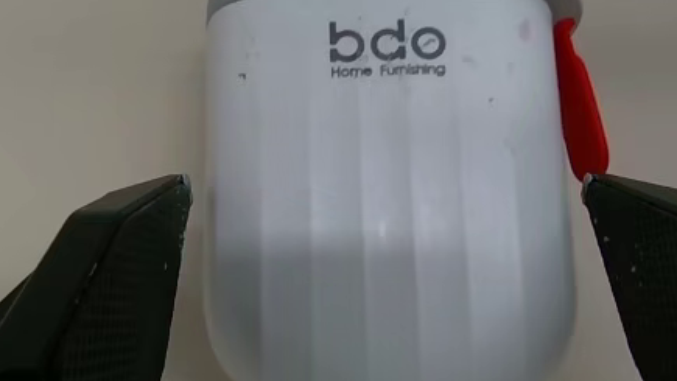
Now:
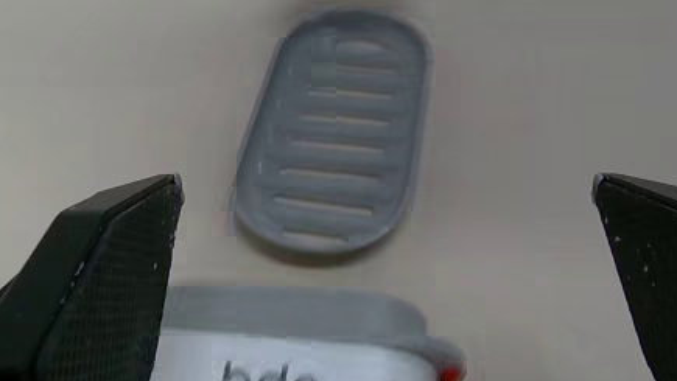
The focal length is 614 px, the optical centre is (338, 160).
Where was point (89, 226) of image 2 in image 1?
on the gripper
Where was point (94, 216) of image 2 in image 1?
on the gripper
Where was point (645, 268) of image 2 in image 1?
on the gripper
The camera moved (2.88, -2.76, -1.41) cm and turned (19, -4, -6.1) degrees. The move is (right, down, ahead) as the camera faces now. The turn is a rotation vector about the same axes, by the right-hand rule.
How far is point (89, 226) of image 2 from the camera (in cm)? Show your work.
Same point in image 1: it moves with the camera, so can't triangulate
Depth by eye ≈ 7.3 cm
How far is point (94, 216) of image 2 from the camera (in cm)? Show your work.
Same point in image 1: it moves with the camera, so can't triangulate
Depth by eye ≈ 7.4 cm
